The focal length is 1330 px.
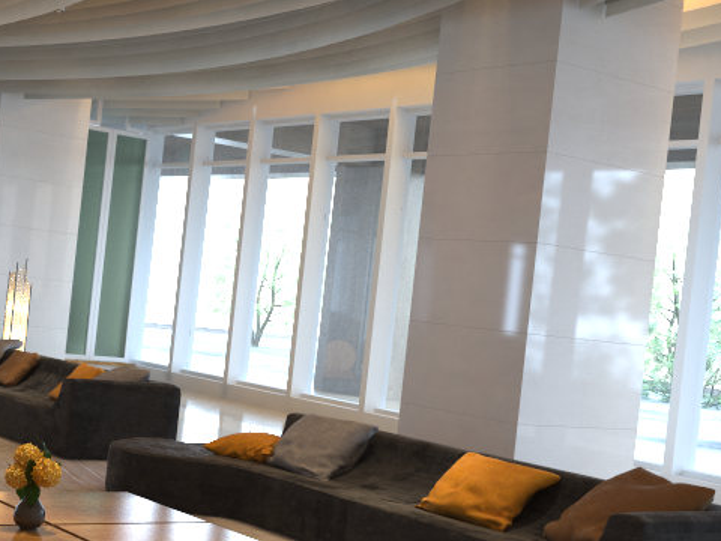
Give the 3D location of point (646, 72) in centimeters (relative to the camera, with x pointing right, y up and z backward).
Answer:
(206, 142, -976)

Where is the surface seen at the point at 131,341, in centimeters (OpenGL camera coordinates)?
(-324, -101, -1871)

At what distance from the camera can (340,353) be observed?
1511 centimetres

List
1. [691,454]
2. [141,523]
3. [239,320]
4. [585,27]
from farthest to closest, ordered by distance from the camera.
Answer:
[239,320]
[691,454]
[585,27]
[141,523]

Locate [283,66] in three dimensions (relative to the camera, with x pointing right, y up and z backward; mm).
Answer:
(-782, 2043, -13456)

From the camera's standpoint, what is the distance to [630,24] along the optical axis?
379 inches

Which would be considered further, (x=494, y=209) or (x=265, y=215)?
(x=265, y=215)

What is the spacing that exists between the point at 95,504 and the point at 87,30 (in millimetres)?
7030

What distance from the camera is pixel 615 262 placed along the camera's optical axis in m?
9.65

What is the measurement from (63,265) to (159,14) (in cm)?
659

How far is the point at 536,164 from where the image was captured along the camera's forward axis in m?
9.24

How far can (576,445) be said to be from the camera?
31.1 feet

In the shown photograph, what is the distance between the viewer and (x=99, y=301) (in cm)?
1824

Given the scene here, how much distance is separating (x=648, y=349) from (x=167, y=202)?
8.75 meters

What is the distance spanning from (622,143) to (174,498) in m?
4.22

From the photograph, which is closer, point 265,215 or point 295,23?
point 295,23

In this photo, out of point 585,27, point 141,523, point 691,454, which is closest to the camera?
point 141,523

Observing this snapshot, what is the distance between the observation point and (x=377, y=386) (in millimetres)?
14420

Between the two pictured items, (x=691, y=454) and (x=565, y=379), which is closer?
(x=565, y=379)

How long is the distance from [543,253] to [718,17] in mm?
2839

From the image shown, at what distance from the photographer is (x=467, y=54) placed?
9.91 metres

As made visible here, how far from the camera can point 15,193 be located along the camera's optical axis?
1691cm

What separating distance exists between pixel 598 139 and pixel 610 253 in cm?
82
